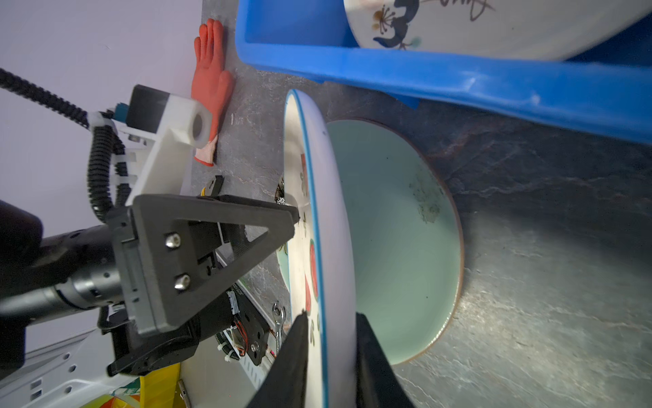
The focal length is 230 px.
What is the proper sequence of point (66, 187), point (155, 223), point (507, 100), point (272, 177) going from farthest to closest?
point (66, 187)
point (272, 177)
point (155, 223)
point (507, 100)

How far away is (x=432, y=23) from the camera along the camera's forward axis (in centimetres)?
15.1

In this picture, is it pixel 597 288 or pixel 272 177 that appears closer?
pixel 597 288

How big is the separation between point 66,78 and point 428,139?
57.9cm

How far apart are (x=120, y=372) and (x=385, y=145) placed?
0.36 m

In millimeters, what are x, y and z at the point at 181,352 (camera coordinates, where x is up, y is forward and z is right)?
(-191, 300, -195)

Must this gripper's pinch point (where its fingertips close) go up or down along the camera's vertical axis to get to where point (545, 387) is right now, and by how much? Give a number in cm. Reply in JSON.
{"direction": "down", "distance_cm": 5.6}

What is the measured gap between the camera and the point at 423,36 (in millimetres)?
153

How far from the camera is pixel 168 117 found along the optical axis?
16.6cm

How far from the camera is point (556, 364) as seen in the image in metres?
0.13

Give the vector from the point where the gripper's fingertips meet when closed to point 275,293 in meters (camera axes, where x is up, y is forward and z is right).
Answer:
(-0.076, 0.222, -0.073)

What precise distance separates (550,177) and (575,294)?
2.44 inches

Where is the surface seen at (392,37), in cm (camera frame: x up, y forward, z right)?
(10.7, 16.4, 4.5)

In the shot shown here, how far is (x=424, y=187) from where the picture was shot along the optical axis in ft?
0.52

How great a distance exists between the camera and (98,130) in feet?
0.51

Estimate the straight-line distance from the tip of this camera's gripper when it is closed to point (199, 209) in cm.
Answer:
8.9

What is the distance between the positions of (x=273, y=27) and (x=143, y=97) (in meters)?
0.10

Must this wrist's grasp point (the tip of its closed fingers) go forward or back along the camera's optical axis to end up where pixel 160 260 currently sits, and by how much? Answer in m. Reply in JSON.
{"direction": "forward", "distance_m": 0.022}

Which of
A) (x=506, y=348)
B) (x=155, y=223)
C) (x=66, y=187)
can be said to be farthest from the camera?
(x=66, y=187)

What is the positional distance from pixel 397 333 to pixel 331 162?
0.16m

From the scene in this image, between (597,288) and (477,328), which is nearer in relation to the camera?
(597,288)

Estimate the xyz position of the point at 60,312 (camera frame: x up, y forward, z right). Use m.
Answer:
(-0.074, 0.155, -0.182)

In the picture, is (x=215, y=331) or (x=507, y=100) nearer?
(x=507, y=100)

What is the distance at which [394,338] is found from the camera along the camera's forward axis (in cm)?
17.8

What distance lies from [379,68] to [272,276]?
0.29 meters

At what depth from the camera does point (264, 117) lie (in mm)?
312

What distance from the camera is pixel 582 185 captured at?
0.401 ft
